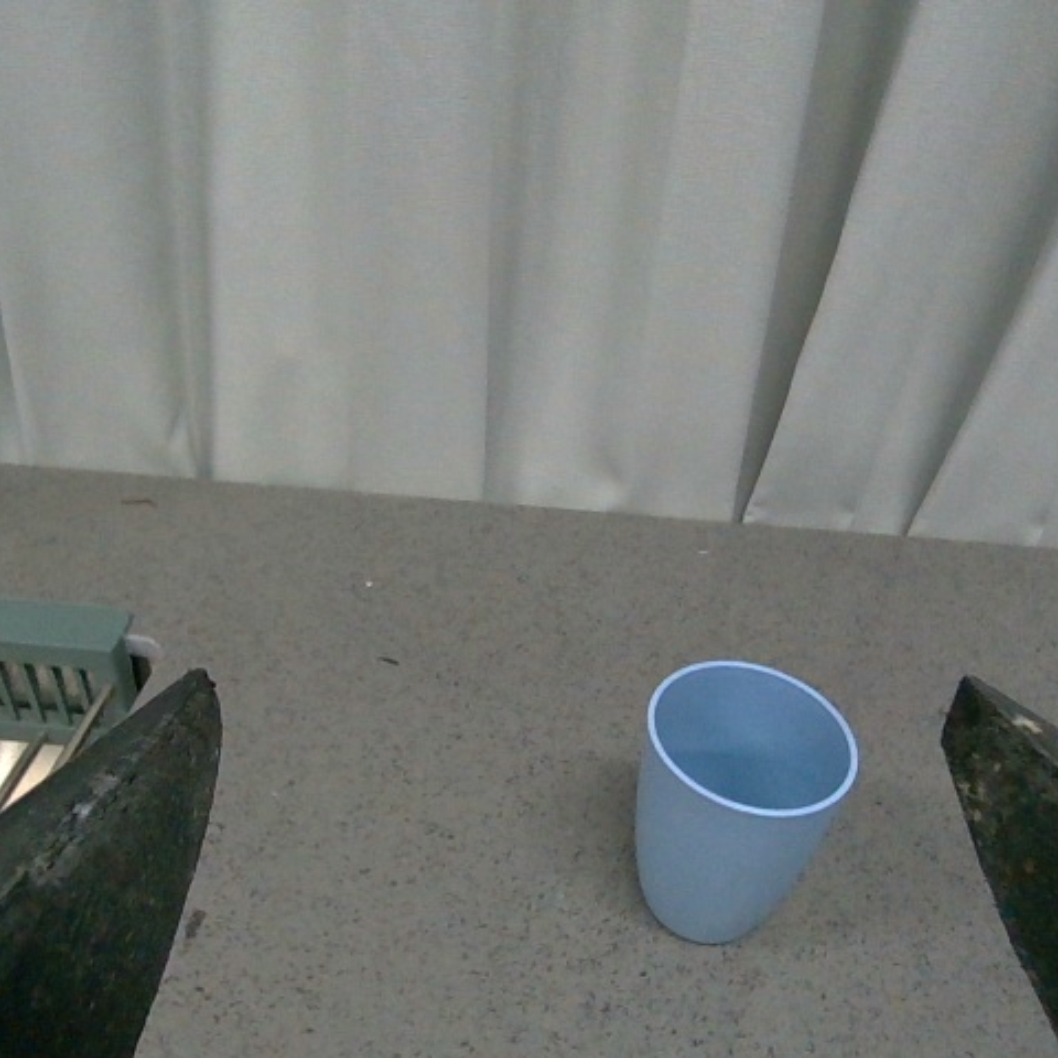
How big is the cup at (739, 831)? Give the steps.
Actual size ≈ 11.1 cm
Edge pixels: (726, 939), (761, 665)
Apparent size = √((761 − 726)² + (939 − 665)²) = 276 px
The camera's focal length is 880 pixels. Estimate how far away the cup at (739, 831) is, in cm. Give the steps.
Distance from the camera = focal length × actual size ÷ apparent size = 880 × 11.1 ÷ 276 = 35.4 cm
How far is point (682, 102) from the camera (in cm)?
49.8
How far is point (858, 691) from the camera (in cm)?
50.9
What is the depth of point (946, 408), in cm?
60.6
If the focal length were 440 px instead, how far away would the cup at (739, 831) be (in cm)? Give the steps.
Distance from the camera = focal length × actual size ÷ apparent size = 440 × 11.1 ÷ 276 = 17.7 cm
